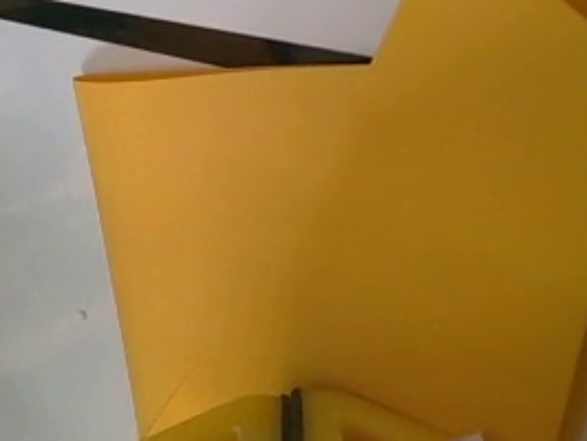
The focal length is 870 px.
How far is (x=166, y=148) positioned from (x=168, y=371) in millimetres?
28

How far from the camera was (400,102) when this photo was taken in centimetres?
7.4

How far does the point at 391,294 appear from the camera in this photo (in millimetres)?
82

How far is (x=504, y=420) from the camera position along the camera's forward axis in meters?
0.08

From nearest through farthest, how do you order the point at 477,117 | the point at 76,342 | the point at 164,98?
the point at 477,117 < the point at 164,98 < the point at 76,342

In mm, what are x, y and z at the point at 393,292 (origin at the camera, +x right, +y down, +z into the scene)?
(9, 6, 81)

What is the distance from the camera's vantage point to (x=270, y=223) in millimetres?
88

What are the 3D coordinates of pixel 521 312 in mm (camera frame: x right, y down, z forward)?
(19, 7, 73)

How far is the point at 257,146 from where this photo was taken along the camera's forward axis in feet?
0.28

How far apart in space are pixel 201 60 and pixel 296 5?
1.6 centimetres

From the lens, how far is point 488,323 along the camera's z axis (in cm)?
7.6

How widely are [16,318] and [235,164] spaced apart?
0.07 metres

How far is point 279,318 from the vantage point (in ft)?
0.30

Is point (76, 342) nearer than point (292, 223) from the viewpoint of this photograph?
No

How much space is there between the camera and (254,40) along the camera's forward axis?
0.09 metres

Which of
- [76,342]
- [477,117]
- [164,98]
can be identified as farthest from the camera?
[76,342]

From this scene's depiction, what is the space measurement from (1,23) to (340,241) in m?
0.06

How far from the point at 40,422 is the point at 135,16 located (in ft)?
0.25

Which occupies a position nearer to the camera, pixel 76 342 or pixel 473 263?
pixel 473 263

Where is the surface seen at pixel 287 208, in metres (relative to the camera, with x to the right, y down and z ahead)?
(-0.001, -0.001, 0.086)

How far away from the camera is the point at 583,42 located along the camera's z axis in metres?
0.06

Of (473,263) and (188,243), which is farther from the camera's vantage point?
(188,243)

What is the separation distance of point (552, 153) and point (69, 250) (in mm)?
77
